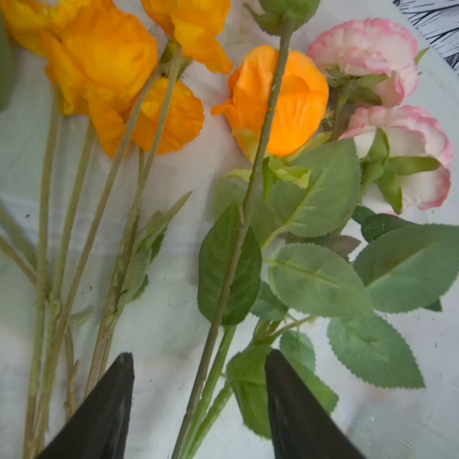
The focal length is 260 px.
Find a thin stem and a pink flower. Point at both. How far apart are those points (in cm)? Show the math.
Thin stem: pixel (40, 306), depth ≈ 12.0 cm
Pink flower: pixel (372, 46), depth ≈ 16.1 cm
Offset across the image ≈ 22.9 cm
Depth offset = 16.1 - 12.0 = 4.1 cm
Total distance = √(offset across the image² + depth offset²) = √(22.9² + 4.1²) = 23.3 cm
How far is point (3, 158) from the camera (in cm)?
12.1
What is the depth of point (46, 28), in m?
0.110
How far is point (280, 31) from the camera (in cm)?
15.3
